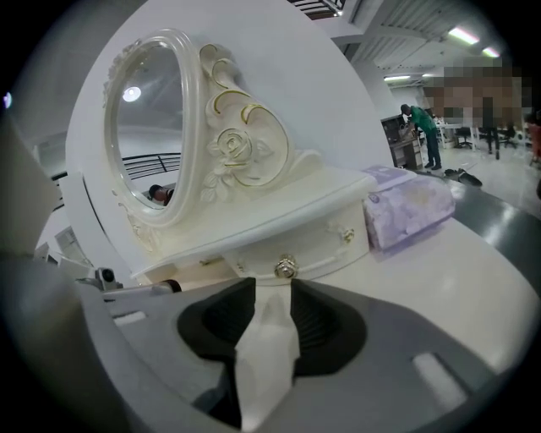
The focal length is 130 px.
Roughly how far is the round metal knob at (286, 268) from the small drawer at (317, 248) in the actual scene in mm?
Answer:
~38 mm
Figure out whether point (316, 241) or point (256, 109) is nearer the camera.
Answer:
point (316, 241)
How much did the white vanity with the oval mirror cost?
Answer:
Can't tell from the photo.
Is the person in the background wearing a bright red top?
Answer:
No, the person bending over in the background is wearing a green top.
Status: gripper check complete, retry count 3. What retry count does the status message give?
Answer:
The status message gives a retry count of 3.
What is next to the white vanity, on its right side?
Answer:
A purple and white package.
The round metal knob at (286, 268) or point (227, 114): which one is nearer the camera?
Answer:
the round metal knob at (286, 268)
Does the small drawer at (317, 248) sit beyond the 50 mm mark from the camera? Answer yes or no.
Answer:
yes
